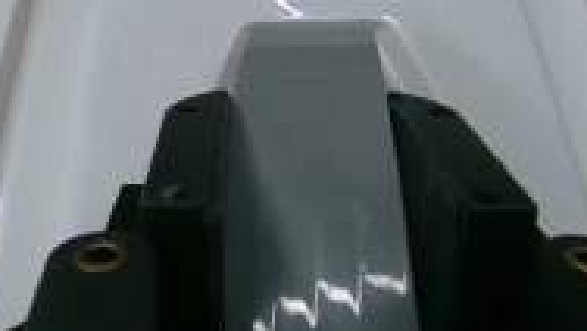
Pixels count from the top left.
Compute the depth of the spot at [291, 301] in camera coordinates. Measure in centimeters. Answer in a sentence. The spot at [291, 301] lies at roughly 7.9 cm from the camera.
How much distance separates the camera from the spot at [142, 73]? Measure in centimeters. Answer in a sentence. The range from the camera to the spot at [142, 73] is 15.5 cm.
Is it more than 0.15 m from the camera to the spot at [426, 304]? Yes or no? no
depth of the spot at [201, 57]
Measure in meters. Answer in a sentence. From the lens, the spot at [201, 57] is about 0.158 m away.
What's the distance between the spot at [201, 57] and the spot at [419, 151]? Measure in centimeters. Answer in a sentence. As the crow flies, the spot at [201, 57] to the spot at [419, 151] is 8.4 cm.
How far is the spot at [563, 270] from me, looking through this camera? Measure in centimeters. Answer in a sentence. Measured from the camera, the spot at [563, 270] is 7.0 cm away.
